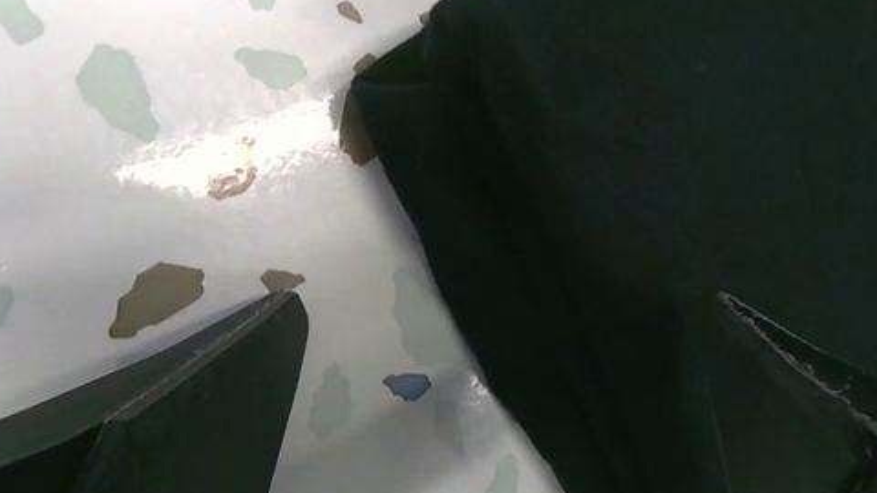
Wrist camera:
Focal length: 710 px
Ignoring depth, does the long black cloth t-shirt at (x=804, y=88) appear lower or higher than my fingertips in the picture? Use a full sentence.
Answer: In the picture, the long black cloth t-shirt at (x=804, y=88) appears higher than the fingertips.
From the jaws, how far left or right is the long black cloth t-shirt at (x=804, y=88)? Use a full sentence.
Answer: Centering the tool tip on the long black cloth t-shirt at (x=804, y=88) calls for a sideways translation of 8.2 cm to the right.
